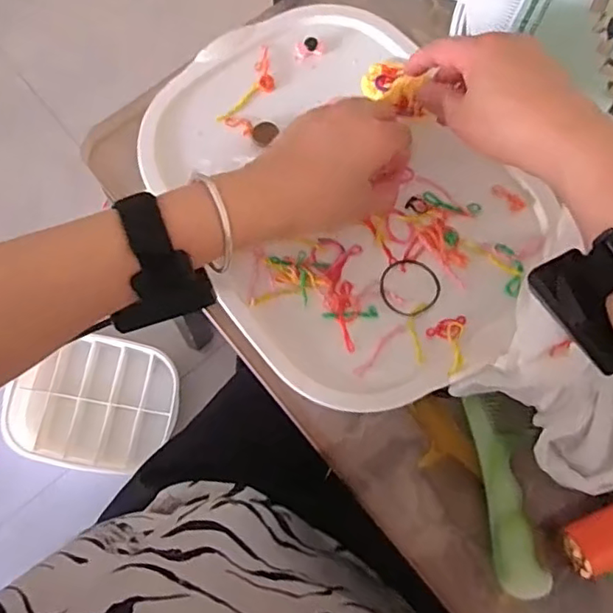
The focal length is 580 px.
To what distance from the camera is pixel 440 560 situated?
0.402 metres

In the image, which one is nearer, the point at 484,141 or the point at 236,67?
the point at 484,141

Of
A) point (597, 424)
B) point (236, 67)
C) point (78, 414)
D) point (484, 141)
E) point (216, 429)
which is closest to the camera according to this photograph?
point (484, 141)

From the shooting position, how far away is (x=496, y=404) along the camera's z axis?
421mm

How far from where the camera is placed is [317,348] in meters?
0.408

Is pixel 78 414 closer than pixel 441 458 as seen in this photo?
No

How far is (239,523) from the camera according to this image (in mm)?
415

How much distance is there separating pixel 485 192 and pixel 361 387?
0.561ft

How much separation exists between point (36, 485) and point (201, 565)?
0.918 m

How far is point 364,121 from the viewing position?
359mm

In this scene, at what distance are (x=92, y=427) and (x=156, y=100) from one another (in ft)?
2.719

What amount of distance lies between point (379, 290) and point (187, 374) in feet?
2.613

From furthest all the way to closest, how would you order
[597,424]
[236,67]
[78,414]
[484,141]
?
1. [78,414]
2. [236,67]
3. [597,424]
4. [484,141]

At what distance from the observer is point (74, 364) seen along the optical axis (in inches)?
44.03

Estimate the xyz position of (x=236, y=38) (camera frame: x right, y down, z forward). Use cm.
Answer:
(-5.7, -21.8, 45.9)

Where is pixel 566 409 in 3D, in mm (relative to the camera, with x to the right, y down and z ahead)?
(169, 66, 392)

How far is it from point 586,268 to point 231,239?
0.188m

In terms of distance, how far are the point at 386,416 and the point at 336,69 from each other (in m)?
0.276

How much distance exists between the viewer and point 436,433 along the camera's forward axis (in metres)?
0.414

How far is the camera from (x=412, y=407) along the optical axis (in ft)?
1.372

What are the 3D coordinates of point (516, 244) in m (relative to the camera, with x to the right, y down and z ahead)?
(0.148, -0.044, 0.422)

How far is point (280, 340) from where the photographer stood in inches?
16.11

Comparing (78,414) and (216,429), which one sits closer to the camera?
(216,429)
